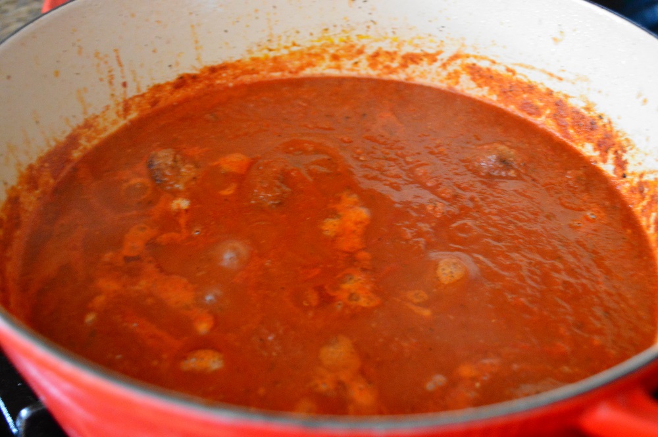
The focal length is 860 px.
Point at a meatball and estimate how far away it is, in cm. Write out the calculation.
Location: (171, 170)
Endpoints: (149, 158), (193, 179)
Size in the image = √((193 - 149)² + (179 - 158)²) = 49 px
Actual size ≈ 2.3 cm
Depth = focal length × actual size / size in the image = 860 × 2.3 / 49 = 40.4 cm
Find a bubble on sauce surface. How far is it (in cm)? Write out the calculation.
Location: (202, 360)
Endpoints: (180, 363), (223, 359)
Size in the image = √((223 - 180)² + (363 - 359)²) = 43 px
Actual size ≈ 1.7 cm
Depth = focal length × actual size / size in the image = 860 × 1.7 / 43 = 34.0 cm
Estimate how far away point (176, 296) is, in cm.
36.0
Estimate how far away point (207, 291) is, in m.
0.361
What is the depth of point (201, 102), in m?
0.468
